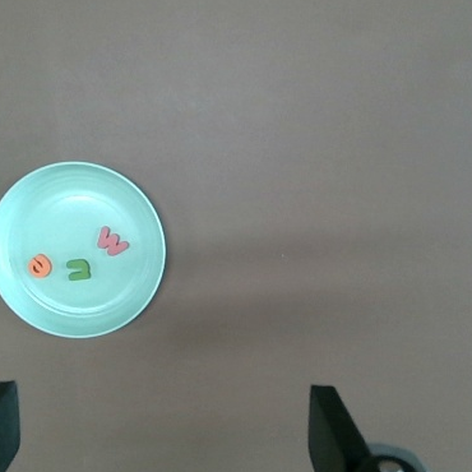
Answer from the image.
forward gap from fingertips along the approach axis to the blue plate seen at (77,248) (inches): 15.9
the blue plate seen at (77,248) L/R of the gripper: left
